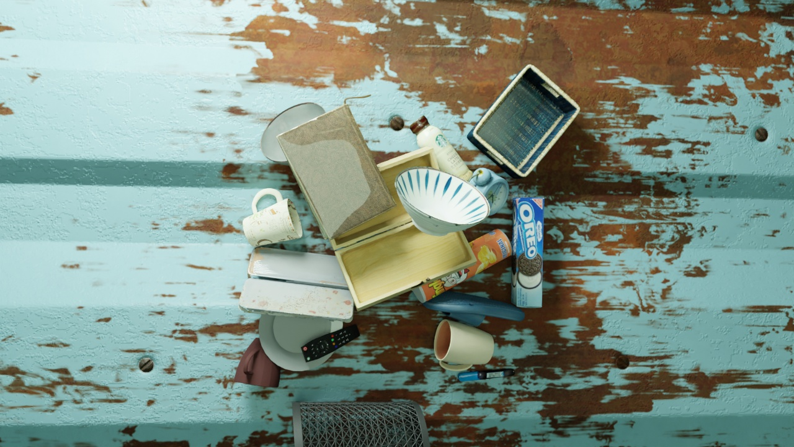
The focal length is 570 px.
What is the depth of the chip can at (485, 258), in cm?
114.6
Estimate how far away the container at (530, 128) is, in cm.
116.1
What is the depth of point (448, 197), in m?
0.993
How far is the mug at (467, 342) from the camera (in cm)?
116.8
